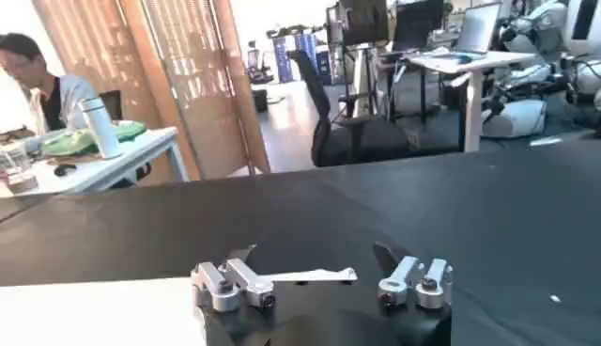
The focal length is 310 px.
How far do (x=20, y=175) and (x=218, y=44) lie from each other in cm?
185.5

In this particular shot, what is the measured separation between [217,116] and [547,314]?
2.434m

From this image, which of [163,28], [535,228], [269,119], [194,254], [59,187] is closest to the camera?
[535,228]

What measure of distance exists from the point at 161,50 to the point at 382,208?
2092 millimetres

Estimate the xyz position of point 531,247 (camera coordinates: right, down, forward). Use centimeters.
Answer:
(25.6, 7.9, 33.7)

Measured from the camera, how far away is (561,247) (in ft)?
1.084

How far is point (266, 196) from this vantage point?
0.560 m

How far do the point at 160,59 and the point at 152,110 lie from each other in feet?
2.016

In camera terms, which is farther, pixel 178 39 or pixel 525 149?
pixel 178 39

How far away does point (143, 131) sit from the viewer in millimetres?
1260

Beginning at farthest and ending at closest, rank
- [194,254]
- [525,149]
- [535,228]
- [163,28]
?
1. [163,28]
2. [525,149]
3. [194,254]
4. [535,228]

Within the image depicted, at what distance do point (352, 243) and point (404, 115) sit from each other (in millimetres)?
3513

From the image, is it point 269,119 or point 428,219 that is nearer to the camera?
point 428,219

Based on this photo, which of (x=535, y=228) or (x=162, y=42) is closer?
(x=535, y=228)

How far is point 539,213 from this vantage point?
0.386m

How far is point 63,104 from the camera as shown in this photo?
166.2 centimetres

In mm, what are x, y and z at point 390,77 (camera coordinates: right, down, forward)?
(641, -727, 2237)

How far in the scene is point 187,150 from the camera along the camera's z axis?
231.5 cm

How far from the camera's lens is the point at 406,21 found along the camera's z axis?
126.04 inches

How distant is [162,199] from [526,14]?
2669 mm

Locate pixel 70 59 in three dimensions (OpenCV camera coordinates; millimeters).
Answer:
(-1600, -807, 2086)

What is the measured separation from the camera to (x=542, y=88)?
3.961 feet

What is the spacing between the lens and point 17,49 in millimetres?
1461
